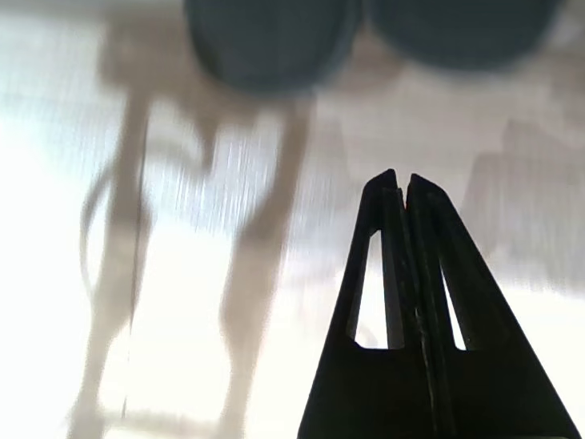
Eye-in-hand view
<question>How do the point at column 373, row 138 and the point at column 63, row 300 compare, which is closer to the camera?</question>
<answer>the point at column 373, row 138</answer>
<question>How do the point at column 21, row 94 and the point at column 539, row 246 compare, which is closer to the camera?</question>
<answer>the point at column 539, row 246</answer>
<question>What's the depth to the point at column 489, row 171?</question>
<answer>30.2 centimetres</answer>
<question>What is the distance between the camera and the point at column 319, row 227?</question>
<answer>32.7 centimetres</answer>
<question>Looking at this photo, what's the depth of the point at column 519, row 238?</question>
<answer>30.4 centimetres</answer>
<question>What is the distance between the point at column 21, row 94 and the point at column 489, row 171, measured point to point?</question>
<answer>29.8 centimetres</answer>
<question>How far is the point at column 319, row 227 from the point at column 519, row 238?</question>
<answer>12.5 centimetres</answer>
